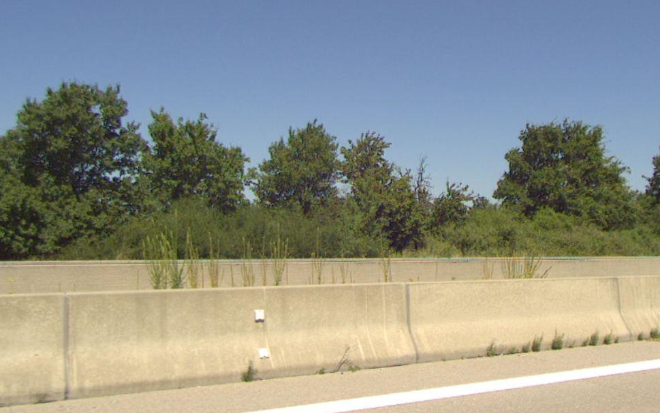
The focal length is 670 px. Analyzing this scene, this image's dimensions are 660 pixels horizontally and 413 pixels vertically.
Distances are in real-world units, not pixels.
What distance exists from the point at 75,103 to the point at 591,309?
87.5ft

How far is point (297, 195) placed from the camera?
41486 millimetres

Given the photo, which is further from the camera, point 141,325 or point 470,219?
point 470,219

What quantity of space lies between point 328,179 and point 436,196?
7167 millimetres

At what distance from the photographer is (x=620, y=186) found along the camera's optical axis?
5126 cm

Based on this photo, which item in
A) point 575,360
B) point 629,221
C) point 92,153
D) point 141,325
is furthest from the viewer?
point 629,221

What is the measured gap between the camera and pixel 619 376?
6.46m

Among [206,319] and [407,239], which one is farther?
[407,239]

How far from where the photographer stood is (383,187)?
39.2m

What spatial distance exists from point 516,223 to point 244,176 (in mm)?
18219

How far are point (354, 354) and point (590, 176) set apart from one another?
48929mm

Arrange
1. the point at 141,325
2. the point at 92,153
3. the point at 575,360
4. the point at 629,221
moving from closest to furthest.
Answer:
the point at 141,325 → the point at 575,360 → the point at 92,153 → the point at 629,221

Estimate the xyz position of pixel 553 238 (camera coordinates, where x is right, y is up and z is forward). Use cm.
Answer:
(1483, -208, 4382)

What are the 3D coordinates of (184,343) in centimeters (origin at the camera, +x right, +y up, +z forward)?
(-131, -120, 613)

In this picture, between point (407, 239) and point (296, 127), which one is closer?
point (407, 239)

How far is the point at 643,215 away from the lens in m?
52.4

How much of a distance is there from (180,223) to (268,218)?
15.7ft

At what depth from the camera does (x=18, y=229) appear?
30707 millimetres

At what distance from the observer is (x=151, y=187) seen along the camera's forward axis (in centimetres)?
3464

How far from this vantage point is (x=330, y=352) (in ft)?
22.1

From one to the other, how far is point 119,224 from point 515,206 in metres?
31.1

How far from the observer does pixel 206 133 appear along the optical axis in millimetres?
38333

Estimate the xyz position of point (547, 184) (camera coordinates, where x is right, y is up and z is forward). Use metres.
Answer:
(16.71, 1.60, 50.64)
